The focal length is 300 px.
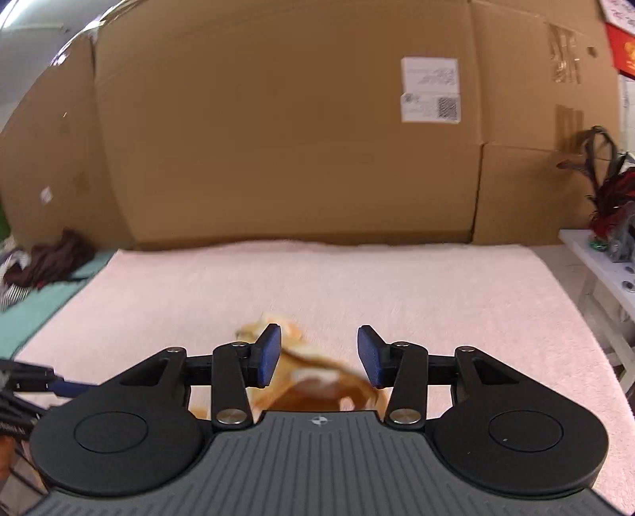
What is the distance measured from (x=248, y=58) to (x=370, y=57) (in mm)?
172

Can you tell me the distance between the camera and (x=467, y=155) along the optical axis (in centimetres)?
34.1

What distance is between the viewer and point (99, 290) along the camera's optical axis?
440mm

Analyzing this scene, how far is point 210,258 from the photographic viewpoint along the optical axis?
48.3 centimetres

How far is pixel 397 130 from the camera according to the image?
347 millimetres

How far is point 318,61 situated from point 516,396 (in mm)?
405

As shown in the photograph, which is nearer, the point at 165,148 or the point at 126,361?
the point at 126,361

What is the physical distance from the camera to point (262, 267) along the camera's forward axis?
42.9cm

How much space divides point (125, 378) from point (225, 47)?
0.45m

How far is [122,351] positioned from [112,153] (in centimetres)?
41.8

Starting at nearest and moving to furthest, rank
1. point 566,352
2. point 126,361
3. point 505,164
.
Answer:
point 566,352 < point 126,361 < point 505,164

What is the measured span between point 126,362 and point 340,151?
379 mm

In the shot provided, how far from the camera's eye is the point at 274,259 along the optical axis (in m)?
0.45

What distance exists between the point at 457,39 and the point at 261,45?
265 mm

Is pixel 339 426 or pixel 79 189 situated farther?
pixel 79 189

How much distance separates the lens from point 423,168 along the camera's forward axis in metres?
0.36

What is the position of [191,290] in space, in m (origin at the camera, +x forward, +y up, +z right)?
(0.400, -0.037, -0.187)

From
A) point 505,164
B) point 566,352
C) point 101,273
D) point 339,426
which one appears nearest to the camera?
point 339,426

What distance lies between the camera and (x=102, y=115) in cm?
41.9

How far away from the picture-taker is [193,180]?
45.3 cm

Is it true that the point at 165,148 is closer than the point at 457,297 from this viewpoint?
No

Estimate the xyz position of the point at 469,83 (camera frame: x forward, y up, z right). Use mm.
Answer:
(292, 234, 193)

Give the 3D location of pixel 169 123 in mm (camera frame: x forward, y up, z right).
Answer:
(407, 238, -254)
